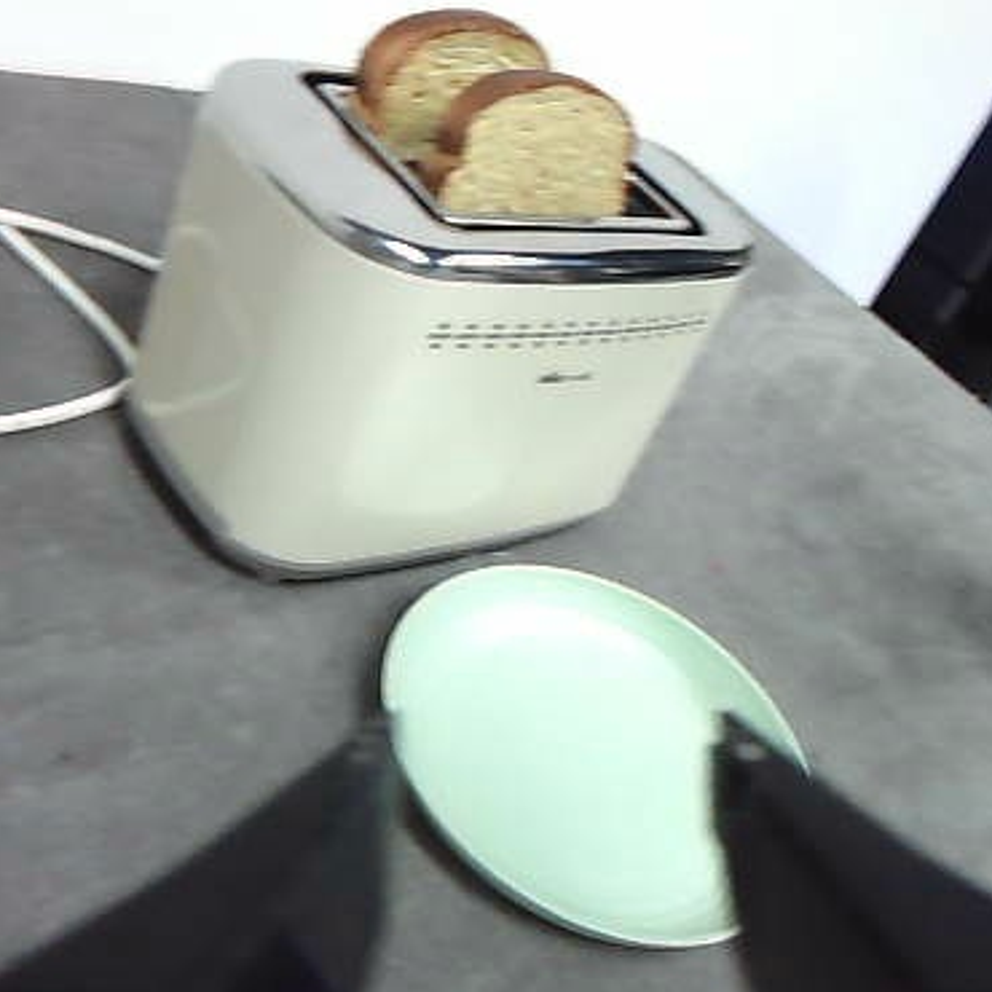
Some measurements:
In the image, is the toaster down or up with respect to the mint-green plate at (550, 695)?

up

Looking at this image, if the gripper moves 20 centimeters forward, will the fingertips travel beyond the mint-green plate at (550, 695)? (Y/N)

N

Which direction, right or left, would a robot push the toaster to get it to the bread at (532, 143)?

right

Compared to the mint-green plate at (550, 695), does the toaster lie to the left or the right in this wrist-camera image?

left

Ignoring horizontal offset, is the bread down or up from the mint-green plate at (550, 695) in the frame?

up

